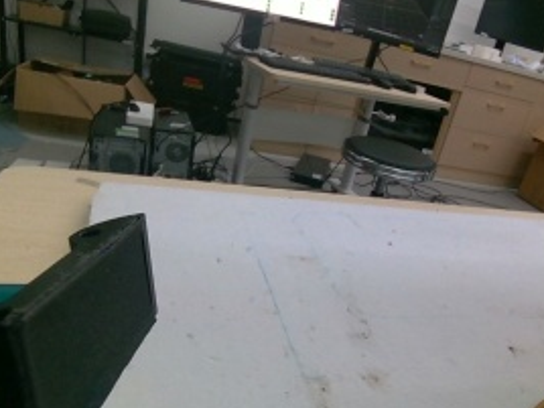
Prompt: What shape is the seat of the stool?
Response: Round

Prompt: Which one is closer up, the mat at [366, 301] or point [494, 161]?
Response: the mat at [366, 301]

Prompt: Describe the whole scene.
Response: A table covered with a stained white sheet fills the foreground, with a dark gripper part reaching in from the left. Behind it is a cluttered workspace with monitors, a desk, wooden drawers and a stool. Computer towers, a cardboard box, a black case and loose cables are also in the background.

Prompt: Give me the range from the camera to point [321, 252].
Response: about 0.40 m

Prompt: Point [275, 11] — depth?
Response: about 1.69 m

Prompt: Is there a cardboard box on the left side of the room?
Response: Yes, there is.

